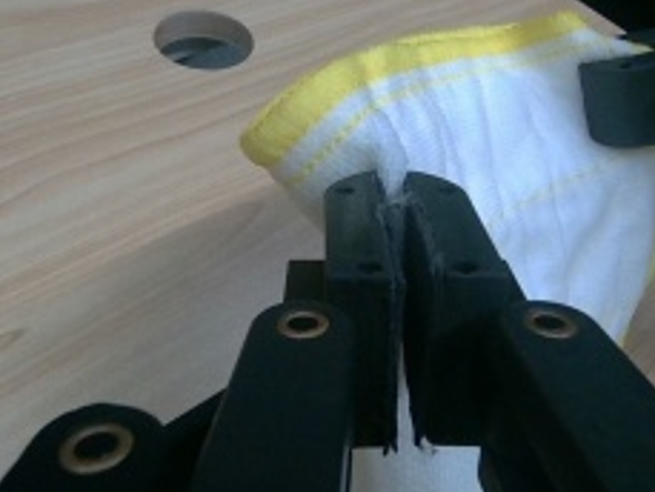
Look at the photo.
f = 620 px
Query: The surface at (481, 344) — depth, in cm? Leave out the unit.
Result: 7.6
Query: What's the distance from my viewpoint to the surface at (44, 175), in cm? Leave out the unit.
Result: 24.2
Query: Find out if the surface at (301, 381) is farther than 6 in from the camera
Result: no
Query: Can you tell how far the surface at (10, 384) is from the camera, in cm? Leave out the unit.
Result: 19.3
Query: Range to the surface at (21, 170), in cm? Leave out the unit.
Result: 24.2
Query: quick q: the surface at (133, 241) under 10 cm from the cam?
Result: no
